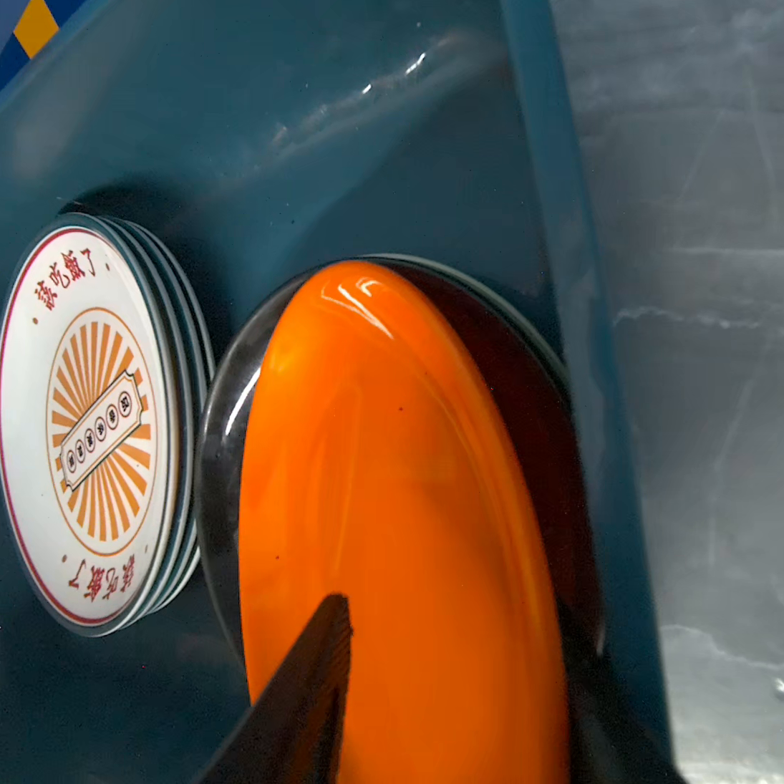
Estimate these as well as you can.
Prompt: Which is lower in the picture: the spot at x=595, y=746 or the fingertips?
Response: the spot at x=595, y=746

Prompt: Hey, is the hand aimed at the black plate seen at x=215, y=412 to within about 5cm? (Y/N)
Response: N

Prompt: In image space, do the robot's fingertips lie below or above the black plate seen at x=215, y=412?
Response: below

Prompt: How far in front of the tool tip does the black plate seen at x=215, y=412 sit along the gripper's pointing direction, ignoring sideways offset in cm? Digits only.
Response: 9.0

